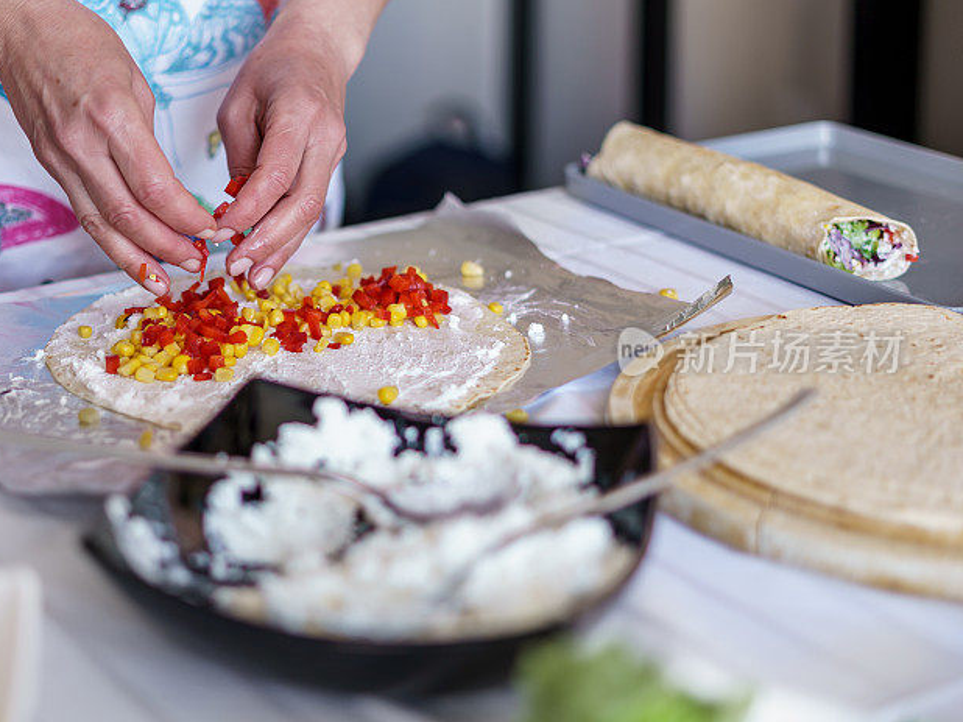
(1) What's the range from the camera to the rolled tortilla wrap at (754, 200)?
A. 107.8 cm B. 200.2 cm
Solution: A. 107.8 cm
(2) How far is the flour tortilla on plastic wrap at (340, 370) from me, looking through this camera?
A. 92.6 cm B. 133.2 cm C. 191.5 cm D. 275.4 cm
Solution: A. 92.6 cm
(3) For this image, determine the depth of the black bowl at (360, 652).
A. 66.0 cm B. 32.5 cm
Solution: A. 66.0 cm
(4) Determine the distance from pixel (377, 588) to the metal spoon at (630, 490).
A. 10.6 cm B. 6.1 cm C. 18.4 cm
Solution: A. 10.6 cm
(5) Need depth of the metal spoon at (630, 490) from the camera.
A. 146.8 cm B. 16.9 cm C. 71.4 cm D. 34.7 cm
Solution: C. 71.4 cm
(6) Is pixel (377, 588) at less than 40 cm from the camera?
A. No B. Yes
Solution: A. No
